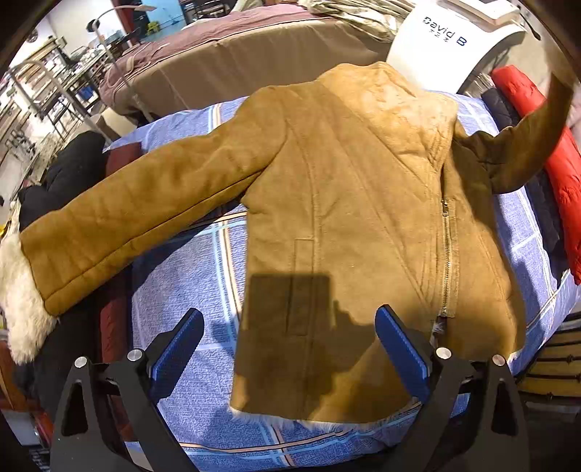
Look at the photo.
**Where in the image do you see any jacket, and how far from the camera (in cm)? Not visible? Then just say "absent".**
(349, 218), 27.8 centimetres

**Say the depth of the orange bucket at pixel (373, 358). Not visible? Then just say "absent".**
absent

